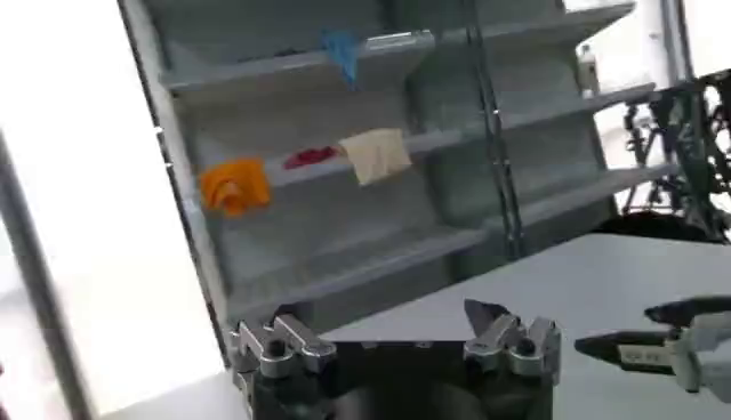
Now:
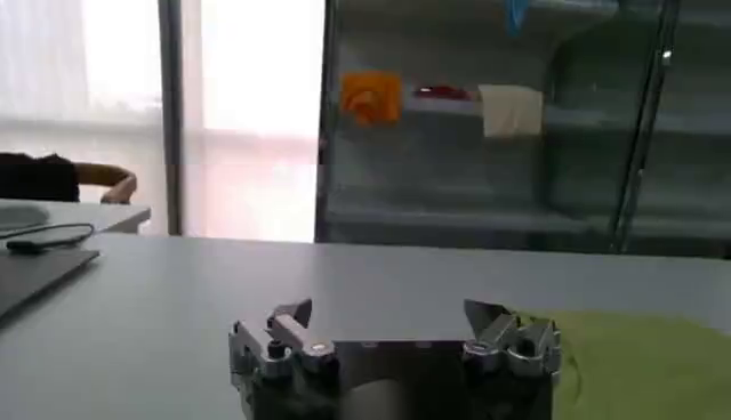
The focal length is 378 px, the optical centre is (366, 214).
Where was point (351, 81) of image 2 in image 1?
[211, 178]
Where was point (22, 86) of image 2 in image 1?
out of view
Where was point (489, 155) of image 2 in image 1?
[380, 196]
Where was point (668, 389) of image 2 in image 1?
out of view
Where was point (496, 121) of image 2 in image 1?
[366, 168]
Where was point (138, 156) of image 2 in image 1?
[1, 331]
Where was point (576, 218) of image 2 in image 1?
[475, 227]
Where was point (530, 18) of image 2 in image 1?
[362, 68]
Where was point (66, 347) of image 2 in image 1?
out of view
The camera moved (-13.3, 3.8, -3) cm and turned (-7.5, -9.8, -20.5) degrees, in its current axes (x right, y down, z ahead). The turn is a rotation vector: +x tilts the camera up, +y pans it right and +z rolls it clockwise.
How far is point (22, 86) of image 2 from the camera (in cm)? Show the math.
In image 1: out of view, so can't triangulate
Depth by eye ≈ 163.2 cm
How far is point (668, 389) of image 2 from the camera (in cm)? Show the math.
In image 1: out of view, so can't triangulate
Depth by eye ≈ 32.4 cm
